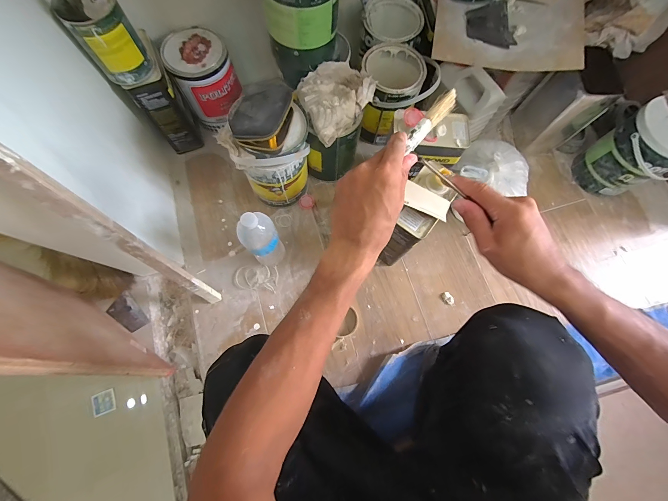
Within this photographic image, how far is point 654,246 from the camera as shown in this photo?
0.838m

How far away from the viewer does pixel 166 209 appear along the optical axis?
75.2 centimetres

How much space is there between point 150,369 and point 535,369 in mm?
637

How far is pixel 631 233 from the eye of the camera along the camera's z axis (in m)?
0.844

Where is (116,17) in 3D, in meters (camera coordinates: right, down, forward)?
(-0.407, -0.438, 0.530)

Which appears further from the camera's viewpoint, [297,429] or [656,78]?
[656,78]

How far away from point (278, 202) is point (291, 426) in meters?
0.601

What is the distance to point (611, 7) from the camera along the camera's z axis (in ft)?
2.416

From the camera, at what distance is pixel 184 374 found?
73.9cm

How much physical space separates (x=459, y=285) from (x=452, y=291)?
29mm

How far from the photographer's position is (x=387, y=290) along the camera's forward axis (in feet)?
2.489

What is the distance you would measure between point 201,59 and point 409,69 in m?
0.537

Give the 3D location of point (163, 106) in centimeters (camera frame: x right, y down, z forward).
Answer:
(-41.8, -35.3, 69.4)

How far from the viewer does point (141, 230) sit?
0.605 meters

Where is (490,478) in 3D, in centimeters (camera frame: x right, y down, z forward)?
(16.1, 23.5, 29.3)

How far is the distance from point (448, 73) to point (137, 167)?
77.9 cm

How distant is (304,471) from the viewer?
323 millimetres

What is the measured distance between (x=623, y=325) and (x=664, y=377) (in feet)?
0.188

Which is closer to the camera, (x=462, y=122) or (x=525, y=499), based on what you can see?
(x=525, y=499)

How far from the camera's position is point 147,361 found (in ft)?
1.902

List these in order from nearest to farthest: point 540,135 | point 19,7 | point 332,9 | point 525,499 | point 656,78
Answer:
point 525,499
point 19,7
point 332,9
point 540,135
point 656,78

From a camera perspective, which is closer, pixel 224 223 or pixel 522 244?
pixel 522 244

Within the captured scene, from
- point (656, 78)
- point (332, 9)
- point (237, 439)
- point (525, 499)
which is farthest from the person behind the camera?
point (656, 78)
